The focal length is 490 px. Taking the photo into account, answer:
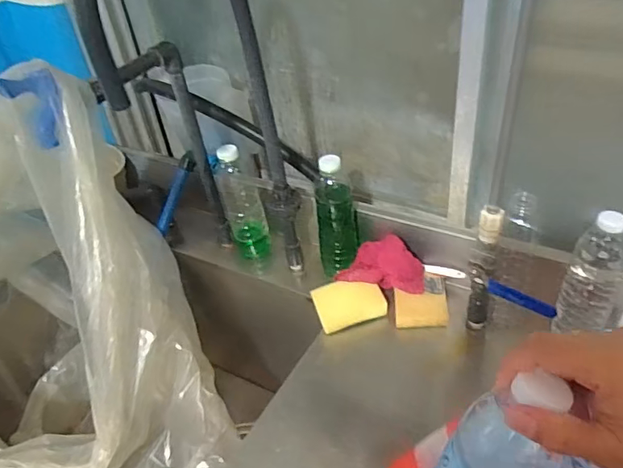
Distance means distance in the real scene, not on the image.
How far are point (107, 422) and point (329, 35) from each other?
2.048 ft

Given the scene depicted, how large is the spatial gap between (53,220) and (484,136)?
568 millimetres

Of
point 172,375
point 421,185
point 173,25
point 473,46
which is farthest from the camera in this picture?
point 173,25

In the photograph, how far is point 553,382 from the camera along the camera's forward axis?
0.872 feet

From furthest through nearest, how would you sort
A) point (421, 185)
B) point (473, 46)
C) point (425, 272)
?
point (421, 185), point (425, 272), point (473, 46)

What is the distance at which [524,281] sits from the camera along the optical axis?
658 mm

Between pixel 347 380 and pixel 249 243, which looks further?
pixel 249 243

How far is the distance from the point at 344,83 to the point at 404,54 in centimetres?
12.5

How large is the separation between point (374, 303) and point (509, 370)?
0.458 m

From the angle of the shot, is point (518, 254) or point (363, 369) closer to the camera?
point (518, 254)

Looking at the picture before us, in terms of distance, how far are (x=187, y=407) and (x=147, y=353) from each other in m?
0.105

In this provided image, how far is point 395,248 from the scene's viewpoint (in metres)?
0.712

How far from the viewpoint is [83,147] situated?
21.79 inches

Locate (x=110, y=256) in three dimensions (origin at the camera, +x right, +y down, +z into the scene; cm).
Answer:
(-22.2, 2.6, 56.8)

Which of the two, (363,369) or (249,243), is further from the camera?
(249,243)

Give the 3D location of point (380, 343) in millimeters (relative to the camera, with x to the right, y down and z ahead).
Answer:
(102, 161, 720)

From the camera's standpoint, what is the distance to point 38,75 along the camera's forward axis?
1.773 feet

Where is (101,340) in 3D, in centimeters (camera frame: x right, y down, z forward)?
(-23.2, 11.9, 56.8)

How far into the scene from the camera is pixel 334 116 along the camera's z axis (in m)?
0.871

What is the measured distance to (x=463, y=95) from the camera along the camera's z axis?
2.204 ft

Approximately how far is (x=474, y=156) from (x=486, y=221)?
0.607 feet

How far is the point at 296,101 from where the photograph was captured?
0.904 m

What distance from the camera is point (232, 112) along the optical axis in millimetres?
832
